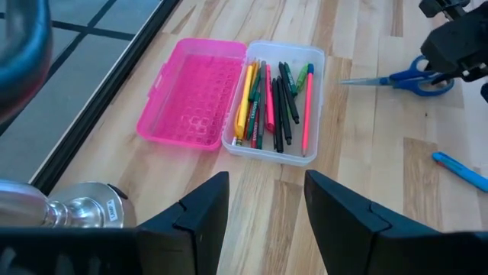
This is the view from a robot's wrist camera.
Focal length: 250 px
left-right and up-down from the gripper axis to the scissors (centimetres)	26.2 to the right; 1.2 up
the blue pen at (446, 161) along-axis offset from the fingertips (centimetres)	21.2
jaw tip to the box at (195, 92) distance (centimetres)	35.2
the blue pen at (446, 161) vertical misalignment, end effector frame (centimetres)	8.7 down
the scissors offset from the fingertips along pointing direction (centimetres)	31.1
